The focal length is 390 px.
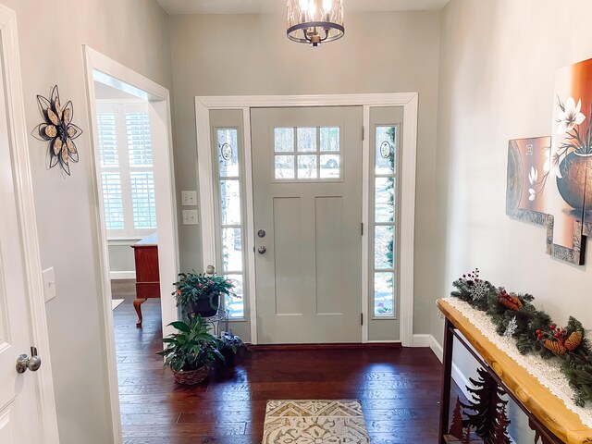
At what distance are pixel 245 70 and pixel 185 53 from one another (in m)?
0.49

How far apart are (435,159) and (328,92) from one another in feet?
3.31

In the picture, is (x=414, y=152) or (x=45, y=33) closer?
(x=45, y=33)

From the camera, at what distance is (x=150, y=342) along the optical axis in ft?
11.6

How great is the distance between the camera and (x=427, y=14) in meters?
2.98

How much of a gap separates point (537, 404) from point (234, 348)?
7.48 ft

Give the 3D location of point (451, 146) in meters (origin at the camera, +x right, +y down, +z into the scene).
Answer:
(1.13, -0.55, 2.80)

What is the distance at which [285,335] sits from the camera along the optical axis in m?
3.35

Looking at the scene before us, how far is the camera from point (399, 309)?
330 cm

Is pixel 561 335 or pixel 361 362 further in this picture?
pixel 361 362

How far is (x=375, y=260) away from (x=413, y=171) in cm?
79

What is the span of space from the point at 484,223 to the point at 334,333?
1611 millimetres

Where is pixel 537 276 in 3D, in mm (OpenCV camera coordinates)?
(1112, 249, 1778)

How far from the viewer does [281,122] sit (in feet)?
10.2

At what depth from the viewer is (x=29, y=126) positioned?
1.40 meters

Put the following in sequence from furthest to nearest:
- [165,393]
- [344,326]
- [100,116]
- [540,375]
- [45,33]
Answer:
[100,116], [344,326], [165,393], [45,33], [540,375]

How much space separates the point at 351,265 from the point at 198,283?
4.10 ft

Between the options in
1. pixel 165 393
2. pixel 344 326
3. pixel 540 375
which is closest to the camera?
pixel 540 375

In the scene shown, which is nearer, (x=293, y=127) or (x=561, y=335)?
(x=561, y=335)

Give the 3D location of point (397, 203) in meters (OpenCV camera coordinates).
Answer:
(0.83, -0.15, 3.18)

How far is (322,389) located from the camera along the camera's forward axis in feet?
8.87

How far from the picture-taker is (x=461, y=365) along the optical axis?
2674 mm

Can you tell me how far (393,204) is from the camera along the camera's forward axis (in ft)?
10.5
